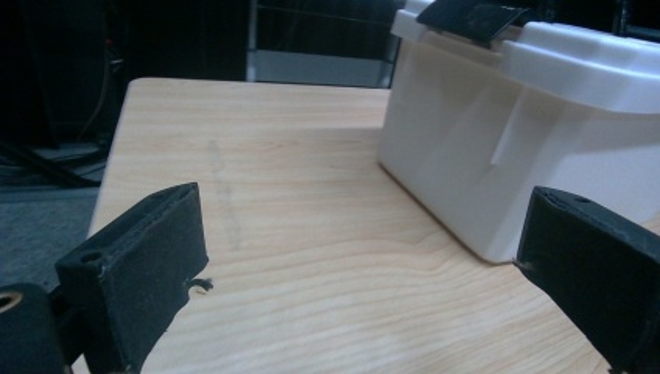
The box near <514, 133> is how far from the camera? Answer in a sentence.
Along the camera's viewing axis, the box near <514, 133> is 191 mm out.
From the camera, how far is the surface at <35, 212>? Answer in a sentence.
The camera sees the surface at <35, 212> at a depth of 990 mm.
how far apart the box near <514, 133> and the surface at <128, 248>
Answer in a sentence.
A straight line from the box near <514, 133> to the surface at <128, 248> would be 196 mm long.
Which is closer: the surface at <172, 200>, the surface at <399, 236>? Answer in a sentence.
When the surface at <172, 200> and the surface at <399, 236> are compared by distance to the camera, the closer is the surface at <172, 200>.
